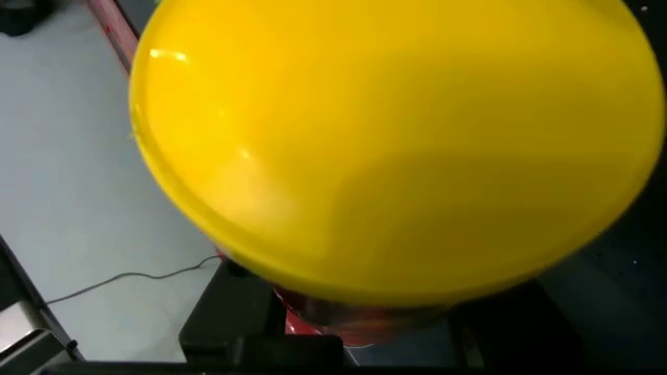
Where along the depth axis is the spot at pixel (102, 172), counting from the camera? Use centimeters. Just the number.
142
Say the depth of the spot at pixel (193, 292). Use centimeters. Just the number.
127
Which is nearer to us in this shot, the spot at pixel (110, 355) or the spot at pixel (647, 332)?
spot at pixel (647, 332)
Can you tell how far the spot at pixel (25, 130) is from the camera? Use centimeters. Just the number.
146
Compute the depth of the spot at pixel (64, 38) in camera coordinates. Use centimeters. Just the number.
162
